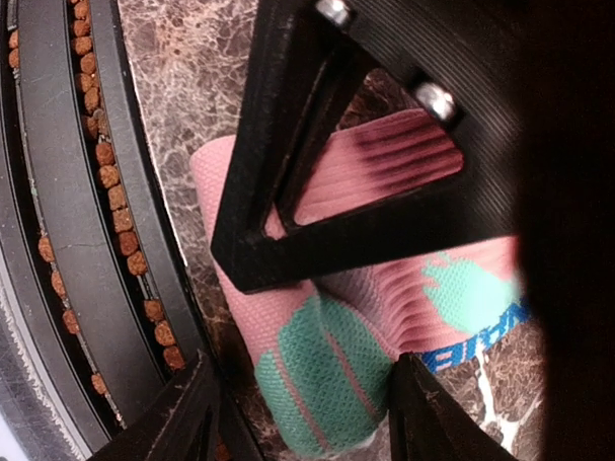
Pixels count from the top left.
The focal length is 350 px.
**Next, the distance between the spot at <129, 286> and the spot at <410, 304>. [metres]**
0.086m

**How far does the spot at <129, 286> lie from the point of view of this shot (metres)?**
0.097m

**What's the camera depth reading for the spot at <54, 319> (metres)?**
0.091m

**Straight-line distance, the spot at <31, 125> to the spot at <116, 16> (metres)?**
0.046m

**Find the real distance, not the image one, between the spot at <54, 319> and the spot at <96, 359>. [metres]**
0.020m

